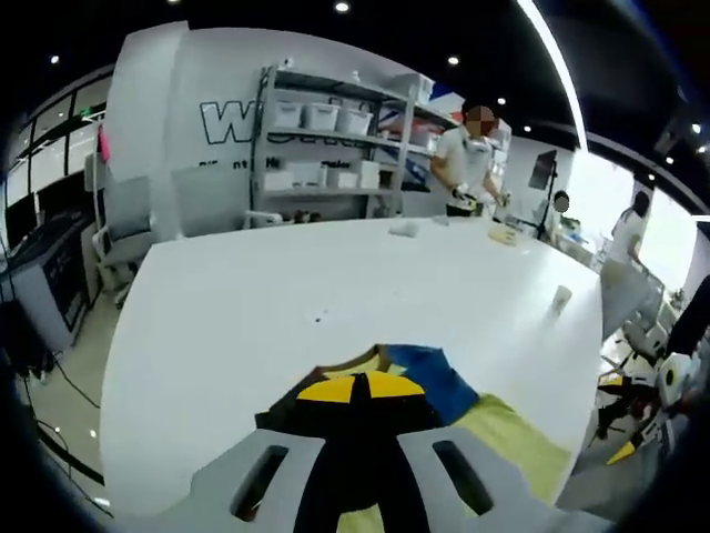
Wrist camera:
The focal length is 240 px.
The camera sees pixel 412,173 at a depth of 3378 mm.
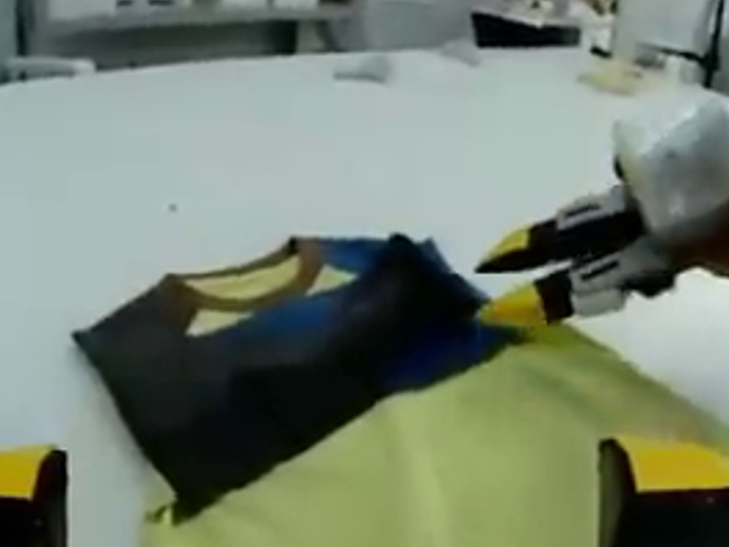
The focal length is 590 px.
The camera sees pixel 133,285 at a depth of 443 mm.
